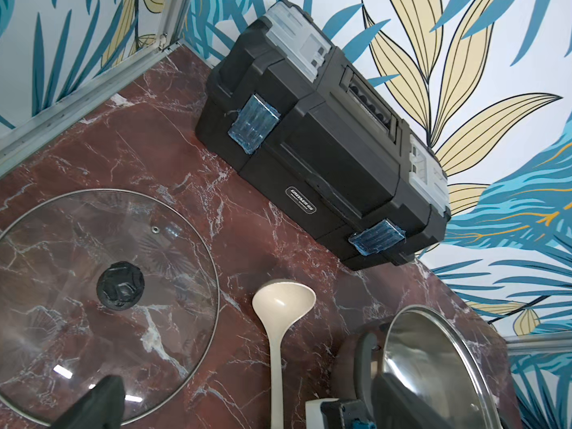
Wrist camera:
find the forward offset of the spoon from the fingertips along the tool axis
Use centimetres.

23.2 cm

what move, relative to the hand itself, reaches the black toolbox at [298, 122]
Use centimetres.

Right: 6.6 cm; up: 4.7 cm; forward: 31.1 cm

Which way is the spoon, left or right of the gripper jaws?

Right

